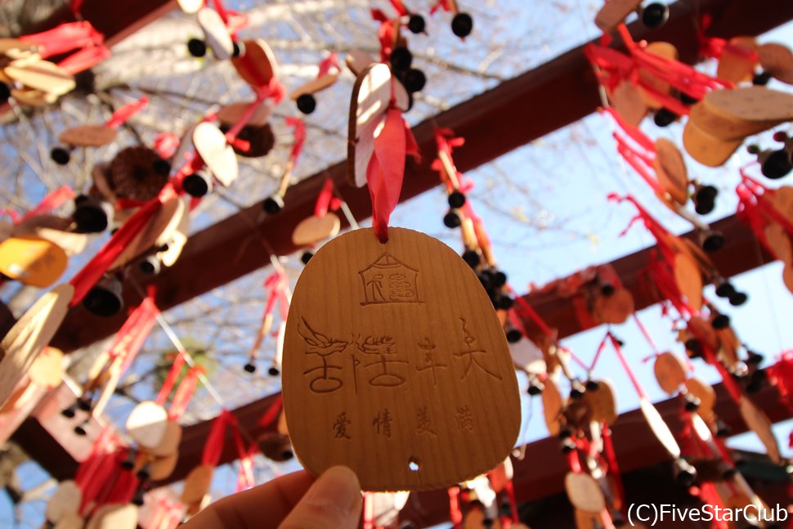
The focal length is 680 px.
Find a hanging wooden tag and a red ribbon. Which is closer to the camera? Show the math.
Hanging wooden tag: pixel (398, 365), depth ~ 24.9 cm
Red ribbon: pixel (389, 168), depth ~ 29.3 cm
Depths: 24.9 < 29.3
Closer to the camera: hanging wooden tag
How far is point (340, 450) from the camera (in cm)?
23.2
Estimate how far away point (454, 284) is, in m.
0.273
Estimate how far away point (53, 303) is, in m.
0.339
